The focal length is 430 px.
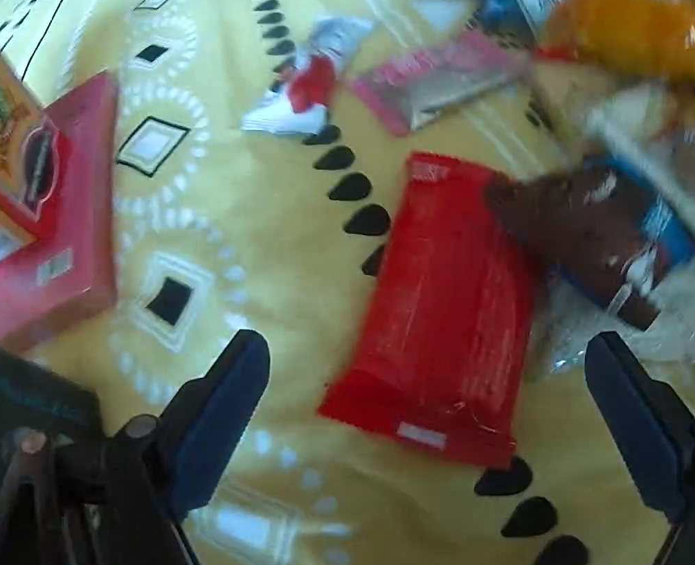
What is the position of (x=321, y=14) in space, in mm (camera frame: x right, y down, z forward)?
(-23, -172, 238)

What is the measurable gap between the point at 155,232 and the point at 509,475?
17.6 centimetres

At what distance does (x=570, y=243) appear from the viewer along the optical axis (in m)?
0.116

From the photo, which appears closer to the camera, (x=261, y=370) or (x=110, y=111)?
(x=261, y=370)

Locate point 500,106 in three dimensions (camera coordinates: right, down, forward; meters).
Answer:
(0.071, -0.083, 0.180)

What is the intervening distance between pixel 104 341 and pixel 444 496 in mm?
151

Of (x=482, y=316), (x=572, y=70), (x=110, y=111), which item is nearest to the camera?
(x=482, y=316)

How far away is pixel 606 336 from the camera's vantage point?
0.297 feet

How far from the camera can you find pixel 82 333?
0.568ft

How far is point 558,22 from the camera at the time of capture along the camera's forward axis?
15.3 cm

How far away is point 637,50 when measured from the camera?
0.126 metres

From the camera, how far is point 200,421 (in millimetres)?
79

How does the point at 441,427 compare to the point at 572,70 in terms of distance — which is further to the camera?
the point at 572,70

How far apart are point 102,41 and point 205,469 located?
35.7 cm

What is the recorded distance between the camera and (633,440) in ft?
0.233

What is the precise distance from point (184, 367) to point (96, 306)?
59 millimetres

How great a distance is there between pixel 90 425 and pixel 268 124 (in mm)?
162

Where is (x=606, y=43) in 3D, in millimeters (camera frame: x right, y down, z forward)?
(109, -102, 137)

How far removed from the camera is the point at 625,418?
75 millimetres

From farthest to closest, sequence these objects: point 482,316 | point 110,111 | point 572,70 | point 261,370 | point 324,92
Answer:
point 110,111 > point 324,92 > point 572,70 > point 482,316 > point 261,370

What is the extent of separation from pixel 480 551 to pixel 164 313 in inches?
5.81

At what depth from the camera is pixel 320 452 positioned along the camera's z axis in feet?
0.448

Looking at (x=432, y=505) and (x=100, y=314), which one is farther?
(x=100, y=314)
